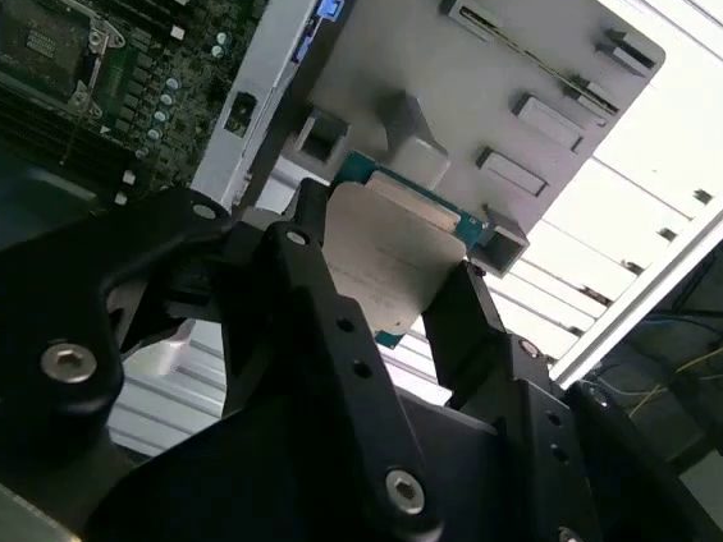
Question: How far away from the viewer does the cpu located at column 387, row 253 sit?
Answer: Around 14.4 centimeters

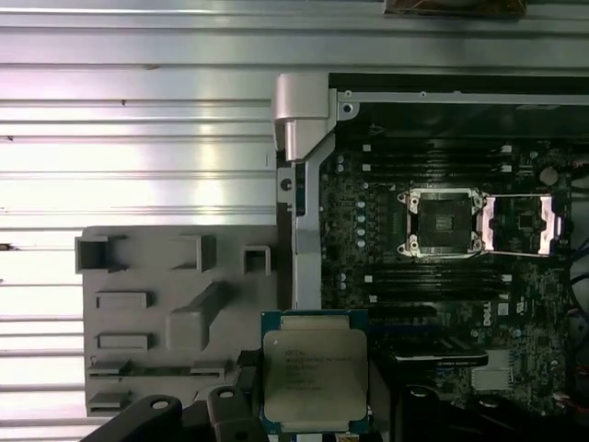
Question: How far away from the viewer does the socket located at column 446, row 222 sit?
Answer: Around 39.2 centimeters

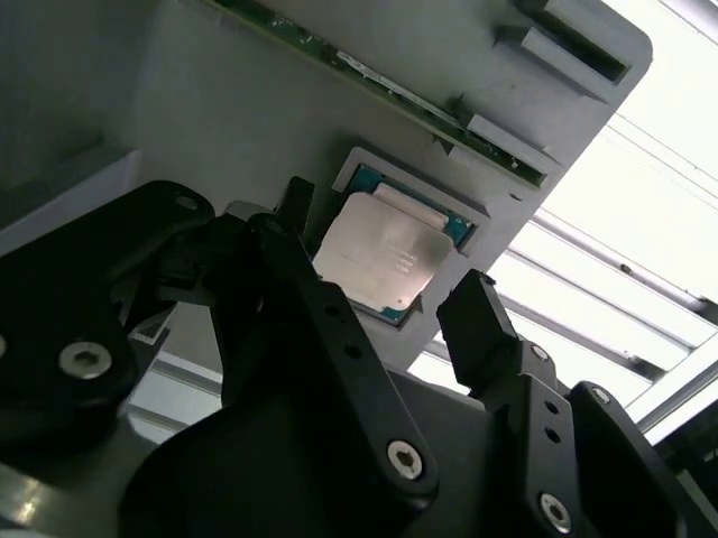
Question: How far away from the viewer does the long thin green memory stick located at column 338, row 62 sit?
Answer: Around 13.4 centimeters

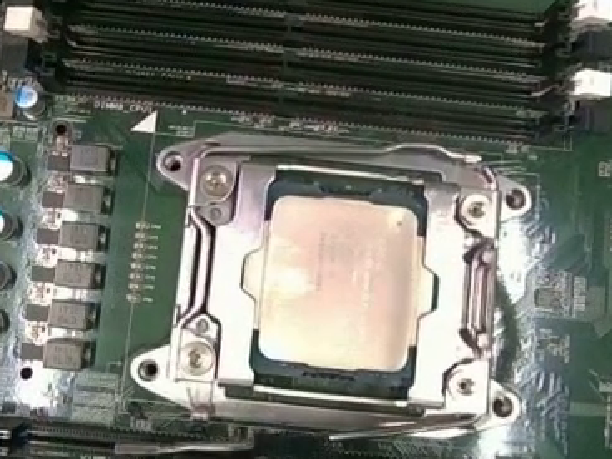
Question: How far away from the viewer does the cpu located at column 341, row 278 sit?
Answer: Around 17.5 centimeters

